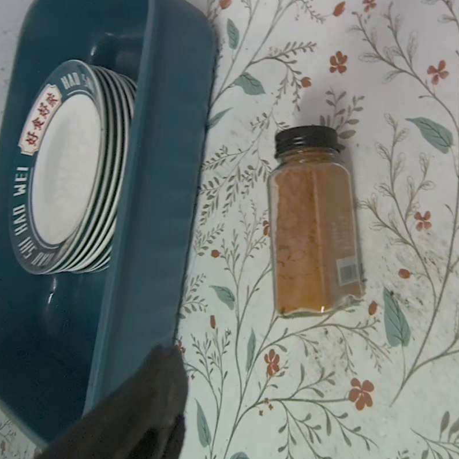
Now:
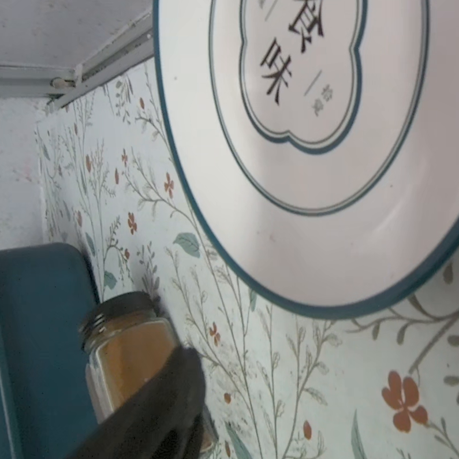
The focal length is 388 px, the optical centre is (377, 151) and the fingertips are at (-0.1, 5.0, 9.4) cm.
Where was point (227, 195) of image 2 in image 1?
out of view
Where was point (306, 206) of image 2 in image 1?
out of view
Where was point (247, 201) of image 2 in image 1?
out of view
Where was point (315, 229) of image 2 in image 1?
out of view
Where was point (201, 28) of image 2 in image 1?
out of view
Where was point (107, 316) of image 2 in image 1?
[310, 141]
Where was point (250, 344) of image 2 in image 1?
out of view
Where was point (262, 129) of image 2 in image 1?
out of view
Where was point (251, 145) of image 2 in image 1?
out of view
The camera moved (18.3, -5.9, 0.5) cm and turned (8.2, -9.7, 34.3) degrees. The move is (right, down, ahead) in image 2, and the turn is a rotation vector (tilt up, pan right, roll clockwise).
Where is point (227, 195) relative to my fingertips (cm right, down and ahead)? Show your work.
Match in image 1: out of view, so can't triangulate
Estimated depth ≈ 17.0 cm
Right of the camera = (x - centre x) · depth / focal length = (227 - 377) · 17.0 / 388 = -6.6 cm
Down from the camera = (y - centre y) · depth / focal length = (195 - 151) · 17.0 / 388 = 1.9 cm
Offset = (right, down, depth) - fingertips = (-6.6, 1.9, 17.0) - (-0.1, 5.0, 9.4) = (-6.5, -3.1, 7.6) cm
Would the fingertips close on that exact spot? no
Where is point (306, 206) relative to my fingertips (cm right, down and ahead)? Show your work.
Match in image 1: out of view, so can't triangulate
Estimated depth ≈ 14.4 cm
Right of the camera = (x - centre x) · depth / focal length = (306 - 377) · 14.4 / 388 = -2.6 cm
Down from the camera = (y - centre y) · depth / focal length = (206 - 151) · 14.4 / 388 = 2.0 cm
Offset = (right, down, depth) - fingertips = (-2.6, 2.0, 14.4) - (-0.1, 5.0, 9.4) = (-2.5, -3.0, 5.0) cm
Would the fingertips close on that exact spot? no
